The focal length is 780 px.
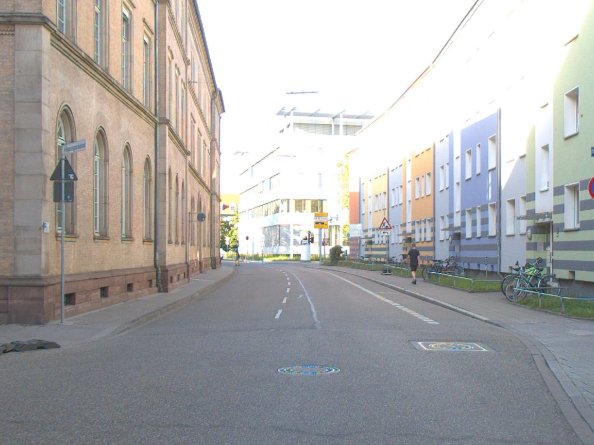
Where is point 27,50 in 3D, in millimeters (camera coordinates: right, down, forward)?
(-5430, -3318, 16318)

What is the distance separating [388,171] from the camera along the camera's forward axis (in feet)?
208

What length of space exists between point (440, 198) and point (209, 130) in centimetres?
2113

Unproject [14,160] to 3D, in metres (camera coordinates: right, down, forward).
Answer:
(-5.72, -1.19, 16.34)

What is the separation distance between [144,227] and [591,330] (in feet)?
52.9

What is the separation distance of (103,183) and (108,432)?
16.0 metres

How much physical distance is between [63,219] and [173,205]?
50.1ft

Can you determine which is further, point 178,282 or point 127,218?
point 178,282

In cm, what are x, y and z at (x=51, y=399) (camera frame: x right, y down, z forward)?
(-251, 173, 814)

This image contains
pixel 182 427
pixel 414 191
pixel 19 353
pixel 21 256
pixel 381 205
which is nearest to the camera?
pixel 182 427

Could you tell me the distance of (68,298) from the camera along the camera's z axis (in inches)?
727

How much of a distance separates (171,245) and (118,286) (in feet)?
27.2

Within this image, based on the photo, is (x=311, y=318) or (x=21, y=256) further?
(x=311, y=318)

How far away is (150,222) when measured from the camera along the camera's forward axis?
2799 cm

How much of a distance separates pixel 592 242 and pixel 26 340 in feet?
51.6

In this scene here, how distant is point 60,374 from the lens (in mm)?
9669

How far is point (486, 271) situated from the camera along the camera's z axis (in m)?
32.0

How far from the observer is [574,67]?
76.8ft

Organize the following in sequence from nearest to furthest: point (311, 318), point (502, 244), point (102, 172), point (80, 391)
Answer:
point (80, 391), point (311, 318), point (102, 172), point (502, 244)

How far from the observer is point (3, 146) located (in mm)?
16330

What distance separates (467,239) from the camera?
38.1 metres

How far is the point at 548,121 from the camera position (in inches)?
1022

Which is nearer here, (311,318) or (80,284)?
(311,318)
